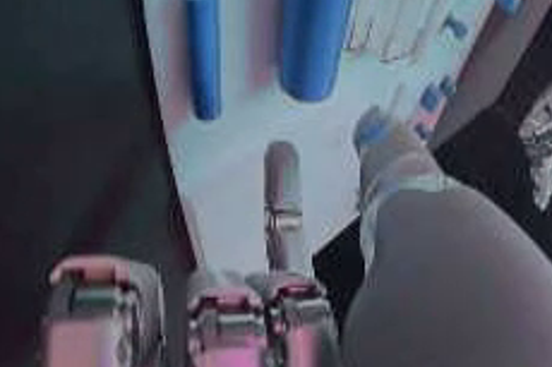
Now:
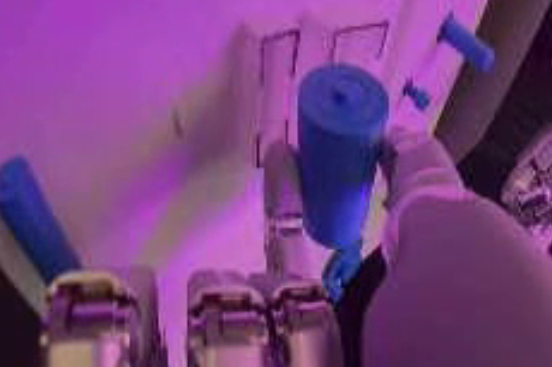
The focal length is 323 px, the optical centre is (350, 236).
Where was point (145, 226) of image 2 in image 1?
[257, 78]
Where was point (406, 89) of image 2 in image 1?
[448, 20]
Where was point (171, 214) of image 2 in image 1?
[276, 74]
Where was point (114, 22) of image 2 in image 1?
out of view
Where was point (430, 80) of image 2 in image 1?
[467, 14]
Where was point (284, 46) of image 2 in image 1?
out of view
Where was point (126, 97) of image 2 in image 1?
out of view
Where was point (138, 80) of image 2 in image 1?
out of view
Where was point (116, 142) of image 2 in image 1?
out of view
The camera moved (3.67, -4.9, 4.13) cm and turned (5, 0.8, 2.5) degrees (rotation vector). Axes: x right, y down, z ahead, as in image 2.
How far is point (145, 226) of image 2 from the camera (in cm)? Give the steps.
In image 1: (257, 78)
Lens distortion: too large to triangulate
Estimated depth ≈ 12.8 cm
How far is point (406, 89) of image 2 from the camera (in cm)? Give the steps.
In image 1: (448, 20)
Lens distortion: too large to triangulate
Estimated depth ≈ 23.6 cm
